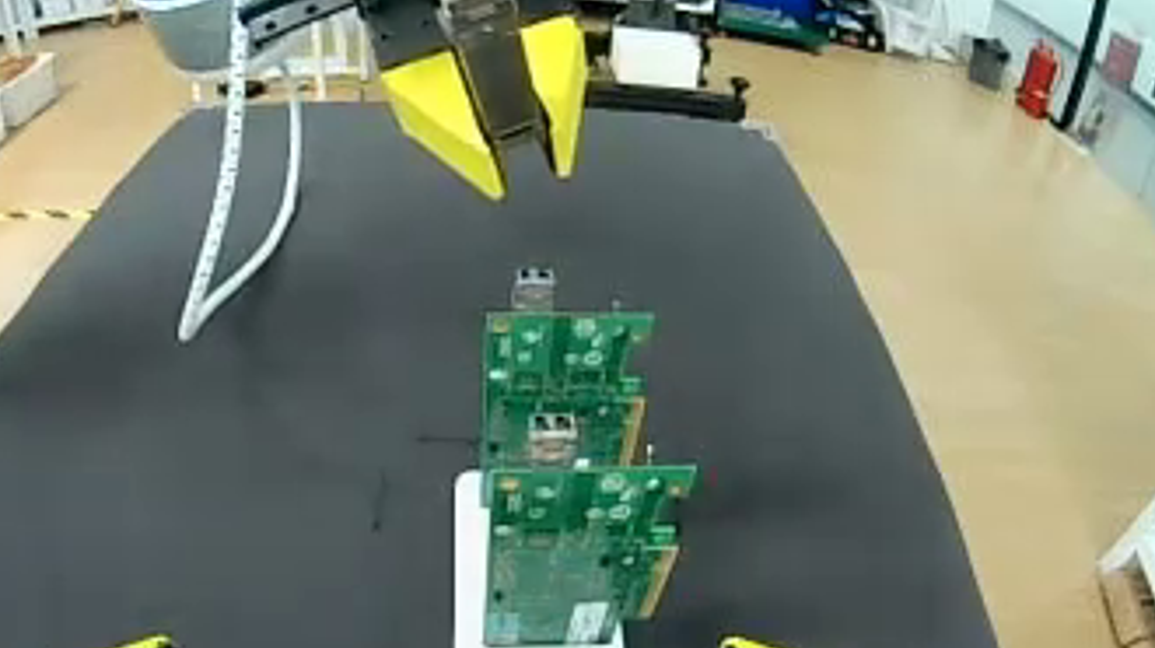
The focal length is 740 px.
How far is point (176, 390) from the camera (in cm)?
45.5
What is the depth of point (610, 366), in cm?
29.3
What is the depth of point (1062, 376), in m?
1.57
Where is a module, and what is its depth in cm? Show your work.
Location: (579, 537)
Edges: (491, 556), (673, 556)
Apparent size = 673 − 491 = 182 px
Real size ≈ 6.6 cm
Depth = focal length × real size ÷ apparent size = 740 × 6.6 ÷ 182 = 26.8 cm
